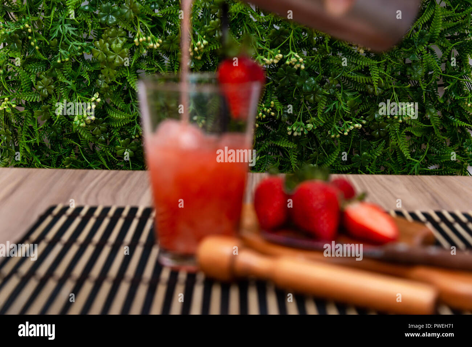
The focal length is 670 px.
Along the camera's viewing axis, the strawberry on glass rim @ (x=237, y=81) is 19.9 inches out.
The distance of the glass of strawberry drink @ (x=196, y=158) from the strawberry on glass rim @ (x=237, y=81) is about 2.7 inches.
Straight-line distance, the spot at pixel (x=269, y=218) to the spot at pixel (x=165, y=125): 4.3 inches.
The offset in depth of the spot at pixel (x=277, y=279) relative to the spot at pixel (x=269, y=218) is -2.9 inches.
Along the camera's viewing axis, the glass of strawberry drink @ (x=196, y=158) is 19.0 inches out.
